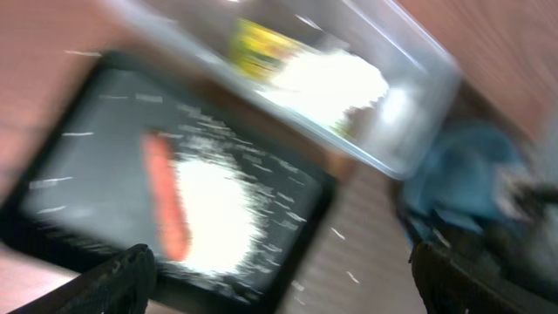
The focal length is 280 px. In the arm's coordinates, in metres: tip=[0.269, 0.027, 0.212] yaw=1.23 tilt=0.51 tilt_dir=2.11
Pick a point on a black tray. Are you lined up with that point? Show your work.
Black tray: at (55, 242)
Spot straight below the gripper: (209, 174)
Gap right in the picture ≈ -0.140 m
Gap up in the picture ≈ -0.059 m
Picture right, in the arm's axes = (cos(yaw), sin(yaw)) = (cos(1.23), sin(1.23)) = (0.334, 0.942)
Picture up, in the arm's axes = (-sin(yaw), cos(yaw)) = (-0.942, 0.334)
Move = gap right * picture right + gap up * picture up = -0.140 * (0.334, 0.942) + (-0.059) * (-0.942, 0.334) = (0.009, -0.152) m
Goal = tip + move = (0.269, 0.027) + (0.009, -0.152) = (0.278, -0.125) m
Length of the move = sqrt(0.009^2 + (-0.152)^2) = 0.152 m
Lined up (within 0.02 m)? 0.152 >= 0.02, so no
